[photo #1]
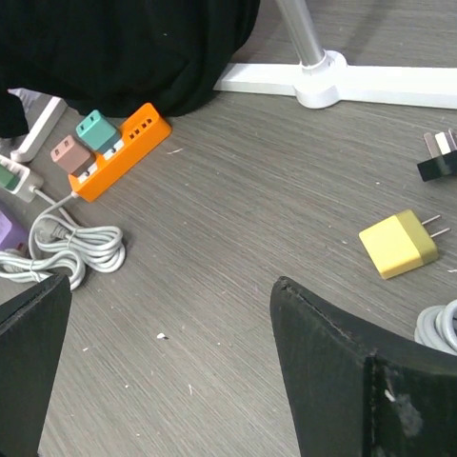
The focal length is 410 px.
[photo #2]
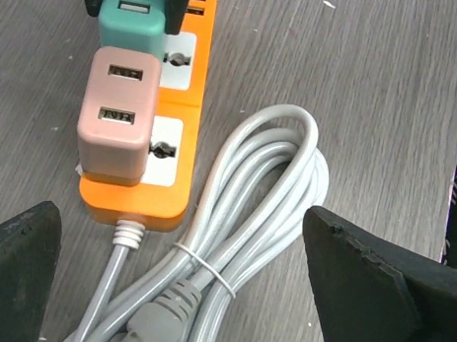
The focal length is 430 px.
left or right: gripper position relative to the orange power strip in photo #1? right
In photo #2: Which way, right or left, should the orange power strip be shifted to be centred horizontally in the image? right
